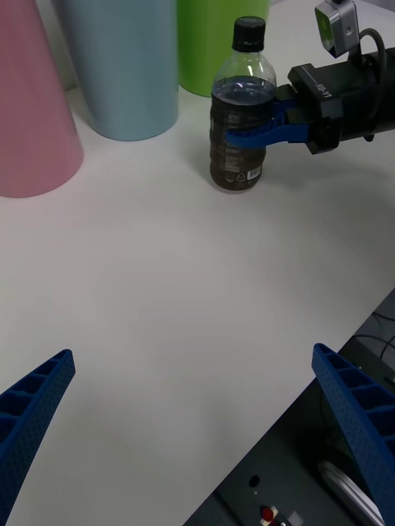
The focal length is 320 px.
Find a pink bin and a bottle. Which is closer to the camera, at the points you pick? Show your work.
Pink bin: pixel (39, 140), depth ≈ 38.3 cm
Bottle: pixel (246, 90), depth ≈ 33.2 cm
Depths: 33.2 < 38.3
Closer to the camera: bottle
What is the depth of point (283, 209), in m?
0.42
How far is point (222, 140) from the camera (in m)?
0.38
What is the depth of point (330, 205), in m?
0.42
